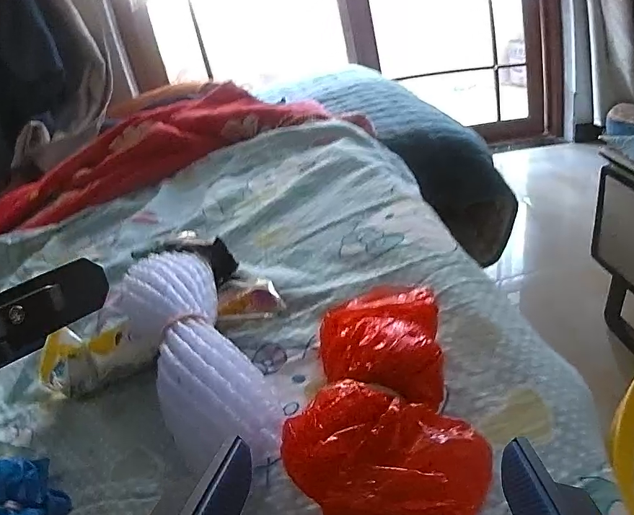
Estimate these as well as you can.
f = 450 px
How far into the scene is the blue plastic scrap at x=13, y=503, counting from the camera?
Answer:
~17.3 centimeters
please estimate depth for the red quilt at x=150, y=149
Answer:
~56.5 centimeters
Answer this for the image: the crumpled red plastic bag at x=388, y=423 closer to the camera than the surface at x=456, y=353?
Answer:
Yes
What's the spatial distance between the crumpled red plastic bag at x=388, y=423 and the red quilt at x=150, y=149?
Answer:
~53.3 centimeters
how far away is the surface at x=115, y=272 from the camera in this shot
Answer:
~36.6 centimeters
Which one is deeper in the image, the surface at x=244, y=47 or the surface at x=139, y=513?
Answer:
The surface at x=244, y=47
